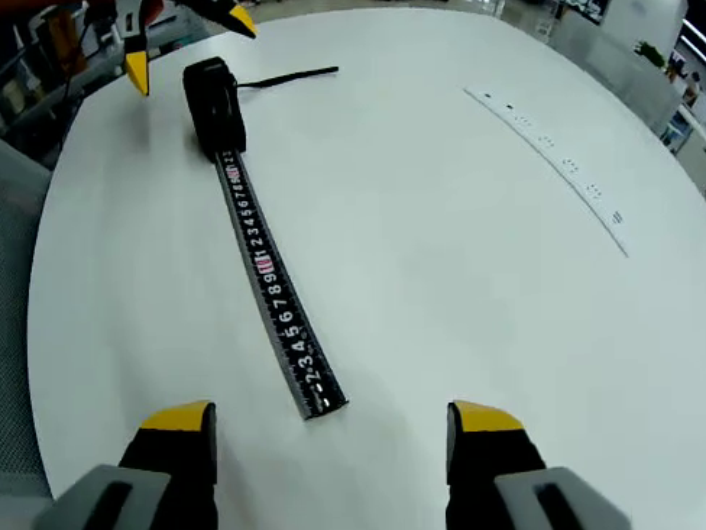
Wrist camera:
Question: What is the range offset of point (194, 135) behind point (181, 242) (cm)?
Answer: Estimated 7 centimeters.

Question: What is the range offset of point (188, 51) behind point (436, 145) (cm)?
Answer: Estimated 16 centimeters.

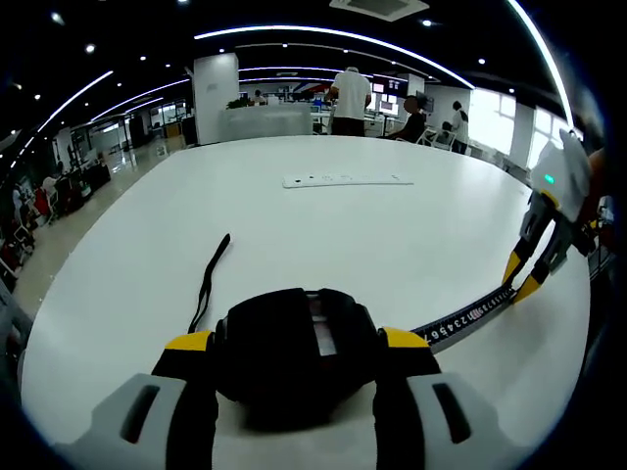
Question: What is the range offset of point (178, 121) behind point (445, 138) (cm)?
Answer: Estimated 100 centimeters.

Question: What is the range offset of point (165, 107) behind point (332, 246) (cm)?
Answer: Estimated 370 centimeters.

